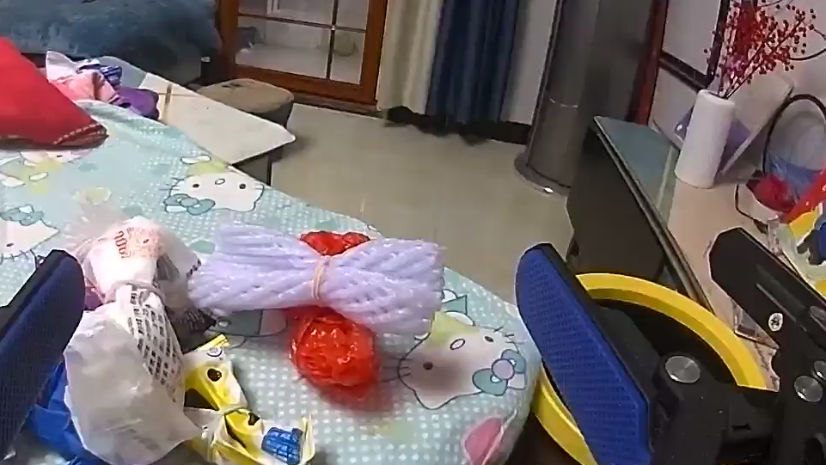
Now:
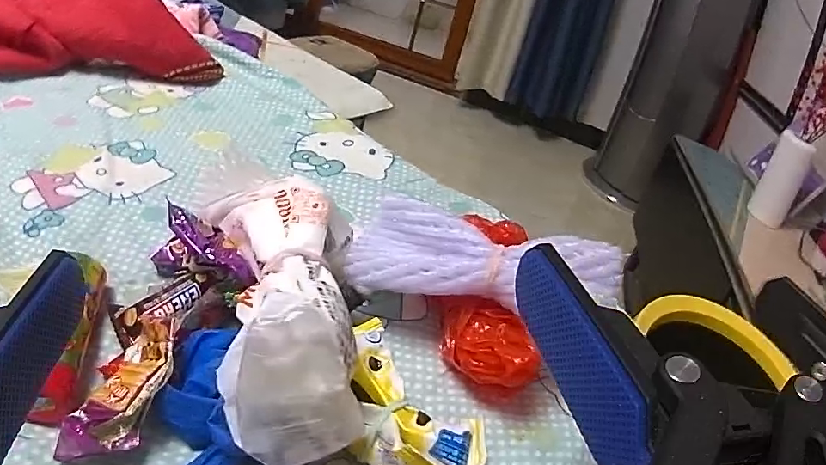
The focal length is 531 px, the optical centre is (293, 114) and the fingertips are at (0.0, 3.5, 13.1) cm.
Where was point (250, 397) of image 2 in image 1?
[81, 405]
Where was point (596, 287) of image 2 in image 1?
[417, 284]
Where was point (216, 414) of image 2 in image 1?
[68, 425]
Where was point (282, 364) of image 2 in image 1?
[94, 372]
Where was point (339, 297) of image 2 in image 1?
[159, 317]
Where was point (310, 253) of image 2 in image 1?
[139, 281]
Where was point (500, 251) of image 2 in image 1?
[324, 261]
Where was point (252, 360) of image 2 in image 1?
[74, 372]
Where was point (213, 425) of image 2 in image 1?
[67, 433]
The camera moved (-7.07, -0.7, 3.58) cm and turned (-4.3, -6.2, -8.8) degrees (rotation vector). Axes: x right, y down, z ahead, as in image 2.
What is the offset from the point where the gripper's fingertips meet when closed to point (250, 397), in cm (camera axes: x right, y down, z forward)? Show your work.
In image 1: (81, 405)
Lens distortion: too large to triangulate
Depth by eye ≈ 17.2 cm
Right of the camera ≈ -1.5 cm
Down from the camera ≈ 10.2 cm
From the fingertips = (right, down, depth) - fingertips = (-1.5, 10.2, 17.2) - (0.0, 3.5, 13.1) = (-1.5, 6.7, 4.1) cm
Would closing now pinch that exact spot? no
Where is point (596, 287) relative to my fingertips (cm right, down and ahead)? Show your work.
In image 1: (417, 284)
Lens distortion: too large to triangulate
Depth by eye ≈ 21.8 cm
Right of the camera ≈ 14.8 cm
Down from the camera ≈ 8.4 cm
From the fingertips = (right, down, depth) - fingertips = (14.8, 8.4, 21.8) - (0.0, 3.5, 13.1) = (14.8, 4.9, 8.7) cm
Would closing now pinch that exact spot? no
